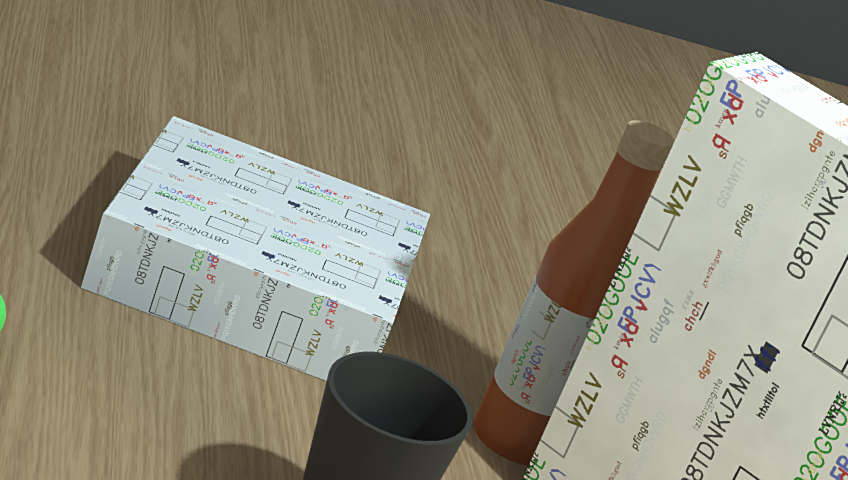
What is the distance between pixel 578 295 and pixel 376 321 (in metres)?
0.13

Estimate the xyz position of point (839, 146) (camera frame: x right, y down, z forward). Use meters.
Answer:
(0.220, -0.050, 1.012)

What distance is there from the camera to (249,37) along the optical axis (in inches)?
65.27

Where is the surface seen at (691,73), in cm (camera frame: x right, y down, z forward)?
(27.5, -17.1, 196.0)

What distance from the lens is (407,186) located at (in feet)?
4.95

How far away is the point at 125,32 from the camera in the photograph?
1.58 metres

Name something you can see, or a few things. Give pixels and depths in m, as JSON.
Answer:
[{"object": "box", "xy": [255, 250], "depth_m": 1.218}]

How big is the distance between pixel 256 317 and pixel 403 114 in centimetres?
45.3

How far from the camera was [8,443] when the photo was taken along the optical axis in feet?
3.48

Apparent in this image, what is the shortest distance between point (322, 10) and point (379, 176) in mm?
312

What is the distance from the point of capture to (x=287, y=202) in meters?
1.29

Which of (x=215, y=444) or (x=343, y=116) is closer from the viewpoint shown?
(x=215, y=444)

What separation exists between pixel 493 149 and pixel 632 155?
0.50 meters

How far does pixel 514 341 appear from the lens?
120.0cm

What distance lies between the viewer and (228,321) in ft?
3.99

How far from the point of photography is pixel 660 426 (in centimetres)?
111.3

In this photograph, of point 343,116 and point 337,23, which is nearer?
point 343,116

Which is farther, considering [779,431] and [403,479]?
[779,431]
